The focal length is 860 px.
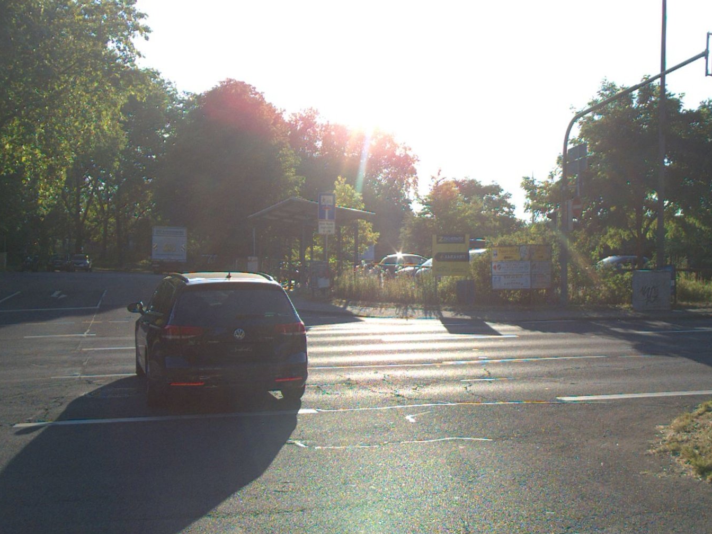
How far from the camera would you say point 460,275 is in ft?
88.3

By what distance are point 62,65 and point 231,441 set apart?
2889cm

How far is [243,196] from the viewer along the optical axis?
216ft

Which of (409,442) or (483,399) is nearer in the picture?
(409,442)

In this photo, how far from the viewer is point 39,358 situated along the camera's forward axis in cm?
1547

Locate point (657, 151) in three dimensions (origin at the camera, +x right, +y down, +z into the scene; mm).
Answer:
(9426, -3443, 26436)

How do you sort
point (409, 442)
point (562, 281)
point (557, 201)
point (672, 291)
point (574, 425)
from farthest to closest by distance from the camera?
point (557, 201)
point (562, 281)
point (672, 291)
point (574, 425)
point (409, 442)

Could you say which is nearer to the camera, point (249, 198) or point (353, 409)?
point (353, 409)

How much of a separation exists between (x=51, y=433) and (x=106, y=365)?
19.6ft

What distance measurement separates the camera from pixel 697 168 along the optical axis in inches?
1044

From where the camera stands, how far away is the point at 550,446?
7476mm

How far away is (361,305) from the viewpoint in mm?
27310

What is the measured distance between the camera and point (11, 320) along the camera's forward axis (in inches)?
1028

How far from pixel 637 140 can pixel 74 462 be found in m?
22.9

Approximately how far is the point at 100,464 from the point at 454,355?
909 cm

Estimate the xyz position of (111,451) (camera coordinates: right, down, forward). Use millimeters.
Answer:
(-2139, 1538, 7591)

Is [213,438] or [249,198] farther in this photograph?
[249,198]

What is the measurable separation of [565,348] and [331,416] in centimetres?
818

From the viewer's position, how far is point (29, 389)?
11.8 meters

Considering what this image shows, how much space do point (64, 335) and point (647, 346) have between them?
43.0ft

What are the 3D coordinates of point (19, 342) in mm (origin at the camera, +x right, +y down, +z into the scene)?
(-7281, 1559, 18835)

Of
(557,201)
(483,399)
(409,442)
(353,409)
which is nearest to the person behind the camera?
(409,442)

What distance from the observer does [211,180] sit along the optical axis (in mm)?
63286
